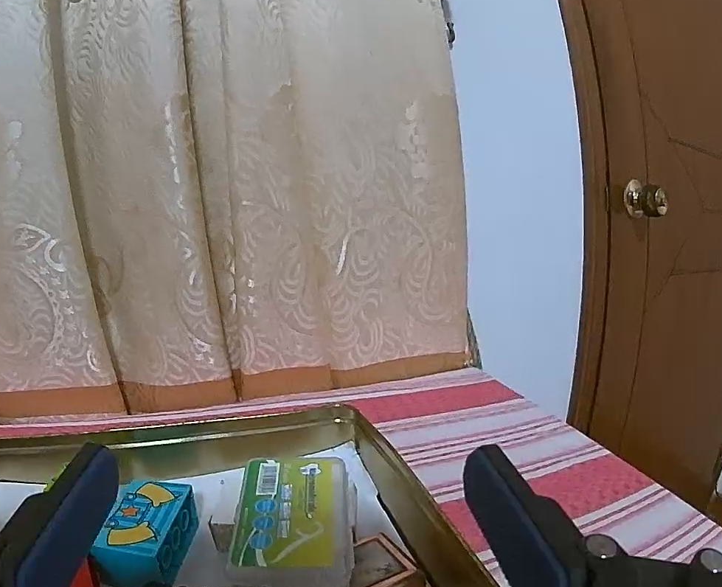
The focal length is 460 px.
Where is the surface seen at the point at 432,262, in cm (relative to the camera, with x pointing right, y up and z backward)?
(7.3, 3.1, -45.7)

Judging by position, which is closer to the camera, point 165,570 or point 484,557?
point 165,570

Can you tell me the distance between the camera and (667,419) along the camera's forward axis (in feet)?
2.56

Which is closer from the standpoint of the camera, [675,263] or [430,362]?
[430,362]

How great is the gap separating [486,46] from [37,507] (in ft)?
2.08

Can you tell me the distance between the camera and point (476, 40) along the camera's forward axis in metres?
0.52

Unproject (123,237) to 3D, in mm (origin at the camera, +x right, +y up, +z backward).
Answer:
(-211, 54, -365)

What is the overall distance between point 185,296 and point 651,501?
1.356ft

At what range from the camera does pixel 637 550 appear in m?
0.20

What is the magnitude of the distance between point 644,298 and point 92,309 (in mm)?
814

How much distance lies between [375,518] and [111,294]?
30.7 centimetres

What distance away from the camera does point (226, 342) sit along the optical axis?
409mm

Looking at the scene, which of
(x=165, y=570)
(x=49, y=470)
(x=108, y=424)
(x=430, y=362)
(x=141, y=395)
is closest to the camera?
(x=165, y=570)

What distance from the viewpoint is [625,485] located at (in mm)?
269

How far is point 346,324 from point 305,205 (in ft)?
0.41

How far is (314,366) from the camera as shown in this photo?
0.44 metres

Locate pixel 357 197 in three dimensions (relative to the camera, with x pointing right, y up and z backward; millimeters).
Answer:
(-2, 89, -413)

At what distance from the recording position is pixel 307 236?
0.40m

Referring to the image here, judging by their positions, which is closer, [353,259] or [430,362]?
[353,259]

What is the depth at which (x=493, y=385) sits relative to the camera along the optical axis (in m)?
0.46

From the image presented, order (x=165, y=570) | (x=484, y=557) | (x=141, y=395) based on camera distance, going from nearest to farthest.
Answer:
(x=165, y=570) < (x=484, y=557) < (x=141, y=395)

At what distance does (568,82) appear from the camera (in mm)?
572

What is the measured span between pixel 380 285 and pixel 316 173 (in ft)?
0.41
